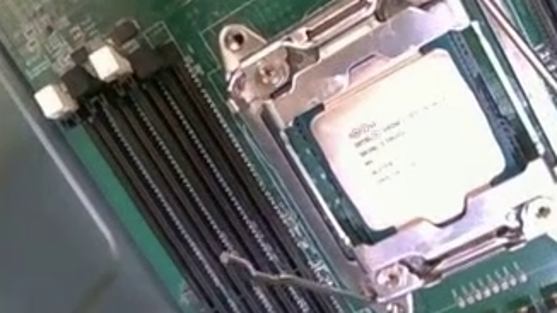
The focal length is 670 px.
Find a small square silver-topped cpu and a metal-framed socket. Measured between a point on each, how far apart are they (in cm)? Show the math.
Small square silver-topped cpu: pixel (416, 141), depth ≈ 18.2 cm
Metal-framed socket: pixel (287, 53), depth ≈ 18.3 cm
Gap across the image ≈ 4.2 cm
Depth gap = 18.3 - 18.2 = 0.1 cm
Distance = sqrt(gap across the image^2 + depth gap^2) = sqrt(4.2^2 + 0.1^2) = 4.2 cm
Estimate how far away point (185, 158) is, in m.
0.199
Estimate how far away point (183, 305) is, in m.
0.223
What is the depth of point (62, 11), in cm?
19.6
